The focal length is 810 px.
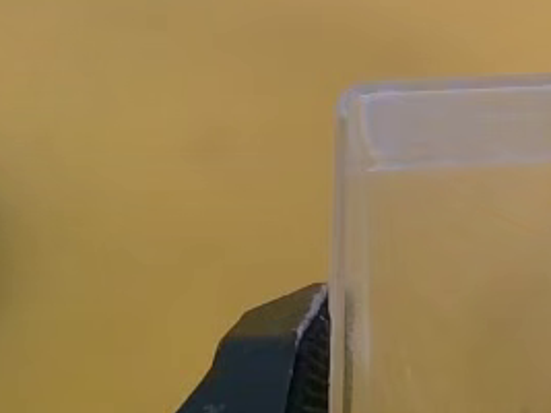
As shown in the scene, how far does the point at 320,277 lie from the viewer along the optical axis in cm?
12.9

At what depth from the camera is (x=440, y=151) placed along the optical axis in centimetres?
10.6

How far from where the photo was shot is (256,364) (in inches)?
2.88

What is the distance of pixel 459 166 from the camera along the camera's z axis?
4.29 inches

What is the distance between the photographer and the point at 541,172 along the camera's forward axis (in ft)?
0.362
